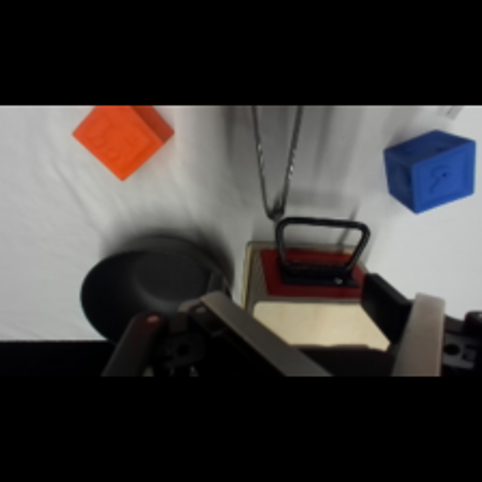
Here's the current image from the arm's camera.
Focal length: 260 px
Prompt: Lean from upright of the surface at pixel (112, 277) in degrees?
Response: 28

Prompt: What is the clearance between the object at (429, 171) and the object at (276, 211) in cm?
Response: 9.6

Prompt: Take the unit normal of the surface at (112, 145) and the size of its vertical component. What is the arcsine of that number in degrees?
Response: 85

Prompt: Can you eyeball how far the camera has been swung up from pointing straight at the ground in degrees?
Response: 30

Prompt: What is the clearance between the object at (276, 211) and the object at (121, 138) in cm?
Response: 8.3

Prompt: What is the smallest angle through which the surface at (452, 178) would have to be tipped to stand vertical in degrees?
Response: 87

